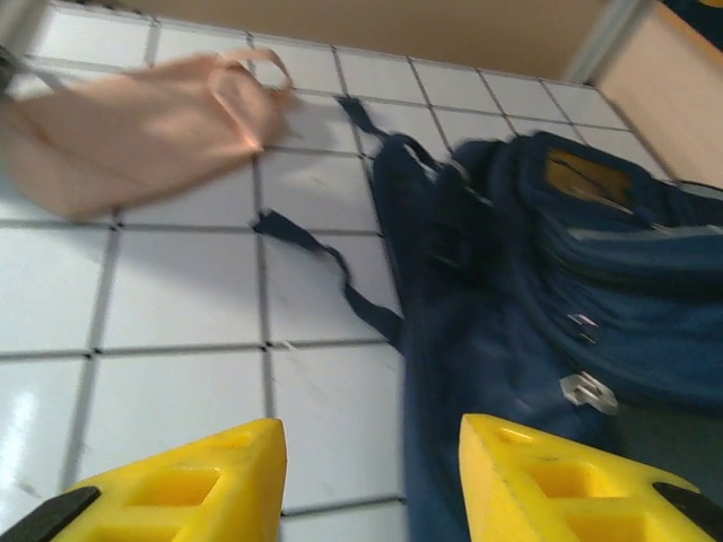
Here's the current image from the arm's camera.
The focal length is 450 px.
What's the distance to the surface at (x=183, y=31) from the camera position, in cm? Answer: about 48.8 cm
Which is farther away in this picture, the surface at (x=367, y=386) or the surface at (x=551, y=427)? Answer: the surface at (x=367, y=386)
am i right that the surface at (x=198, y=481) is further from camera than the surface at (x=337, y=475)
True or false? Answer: false
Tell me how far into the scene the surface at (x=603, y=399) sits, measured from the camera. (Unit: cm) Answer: about 15.9 cm
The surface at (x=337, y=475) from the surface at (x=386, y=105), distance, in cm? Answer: about 39.0 cm
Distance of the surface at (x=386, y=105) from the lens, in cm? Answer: about 49.4 cm
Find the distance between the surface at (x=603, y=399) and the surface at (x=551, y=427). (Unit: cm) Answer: about 2.4 cm
